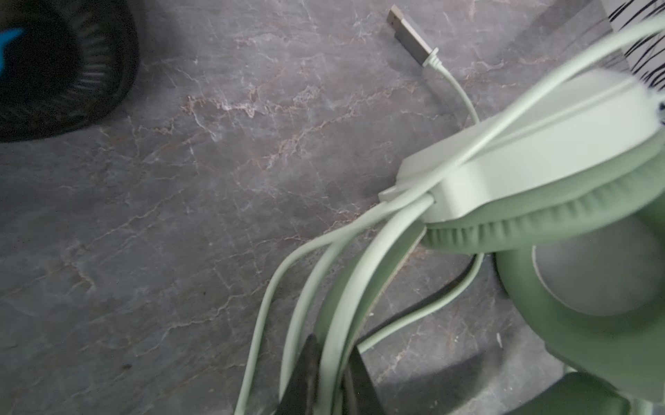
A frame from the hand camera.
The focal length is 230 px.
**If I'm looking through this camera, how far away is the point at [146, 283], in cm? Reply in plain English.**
From the lens, the point at [146, 283] is about 10.9 centimetres away.

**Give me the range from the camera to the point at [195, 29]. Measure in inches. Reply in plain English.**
Looking through the camera, the point at [195, 29] is about 5.6 inches away.

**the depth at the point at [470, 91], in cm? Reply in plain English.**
The camera is separated from the point at [470, 91] by 20.6 centimetres.

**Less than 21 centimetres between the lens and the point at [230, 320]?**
Yes.

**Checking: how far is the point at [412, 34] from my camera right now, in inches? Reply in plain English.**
In camera coordinates, the point at [412, 34] has a depth of 7.4 inches.

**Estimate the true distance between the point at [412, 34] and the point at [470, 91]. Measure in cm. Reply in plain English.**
The distance from the point at [412, 34] to the point at [470, 91] is 6.9 centimetres.

